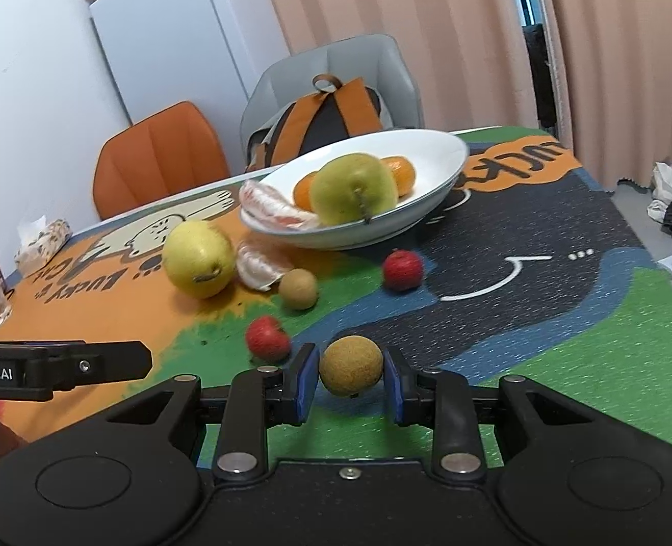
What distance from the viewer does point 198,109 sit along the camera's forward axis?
1.081 m

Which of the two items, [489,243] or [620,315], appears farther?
[489,243]

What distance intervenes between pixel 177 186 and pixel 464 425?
1.245m

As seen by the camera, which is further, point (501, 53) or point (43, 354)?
point (501, 53)

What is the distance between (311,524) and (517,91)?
1.614 m

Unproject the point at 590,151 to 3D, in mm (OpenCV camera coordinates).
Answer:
(1110, -525, 1328)

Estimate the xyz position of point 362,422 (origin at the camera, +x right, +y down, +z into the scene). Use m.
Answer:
(0.012, 0.070, 0.168)

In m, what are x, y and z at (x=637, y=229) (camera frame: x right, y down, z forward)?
(1.228, -0.168, 1.184)

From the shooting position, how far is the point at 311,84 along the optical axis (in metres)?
0.865

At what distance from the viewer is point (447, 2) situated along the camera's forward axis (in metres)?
1.128

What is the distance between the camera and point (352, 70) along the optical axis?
2.622 ft

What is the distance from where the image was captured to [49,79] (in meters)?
0.843

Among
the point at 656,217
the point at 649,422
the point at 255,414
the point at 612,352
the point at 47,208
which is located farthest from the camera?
the point at 656,217

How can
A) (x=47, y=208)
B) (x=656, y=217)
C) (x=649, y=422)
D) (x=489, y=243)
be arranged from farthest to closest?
(x=656, y=217) → (x=47, y=208) → (x=489, y=243) → (x=649, y=422)

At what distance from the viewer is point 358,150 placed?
1.303 ft

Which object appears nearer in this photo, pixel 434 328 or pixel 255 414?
pixel 255 414

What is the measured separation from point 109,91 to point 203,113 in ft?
1.393

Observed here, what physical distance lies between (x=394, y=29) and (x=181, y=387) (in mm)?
1545

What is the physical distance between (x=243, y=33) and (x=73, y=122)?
632mm

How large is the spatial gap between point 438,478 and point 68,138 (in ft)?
4.391

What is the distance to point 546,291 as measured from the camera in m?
0.193

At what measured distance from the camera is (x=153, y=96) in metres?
1.110

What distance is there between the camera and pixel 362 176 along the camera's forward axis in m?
0.232
